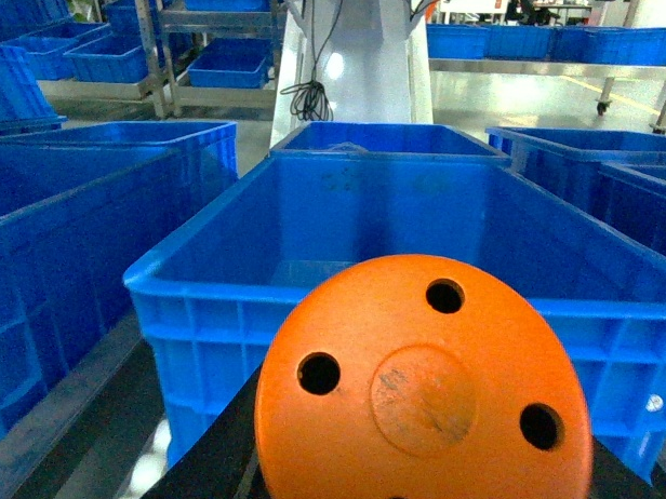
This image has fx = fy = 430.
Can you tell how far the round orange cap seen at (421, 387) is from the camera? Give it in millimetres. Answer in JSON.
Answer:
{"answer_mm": 67}
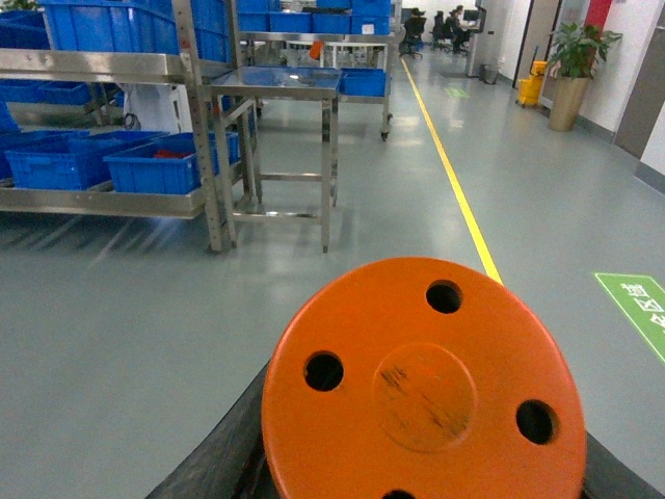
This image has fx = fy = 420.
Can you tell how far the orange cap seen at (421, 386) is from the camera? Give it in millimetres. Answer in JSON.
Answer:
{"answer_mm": 72}
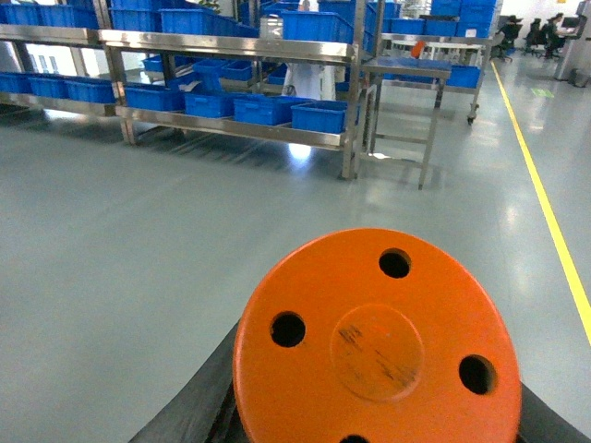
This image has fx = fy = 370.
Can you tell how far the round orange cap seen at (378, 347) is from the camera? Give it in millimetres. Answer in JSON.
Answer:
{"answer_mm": 78}
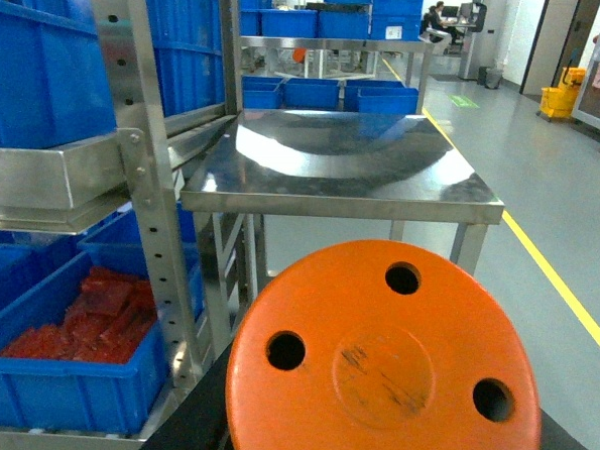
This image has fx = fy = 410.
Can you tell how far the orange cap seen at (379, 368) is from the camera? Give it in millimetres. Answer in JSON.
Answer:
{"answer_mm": 72}
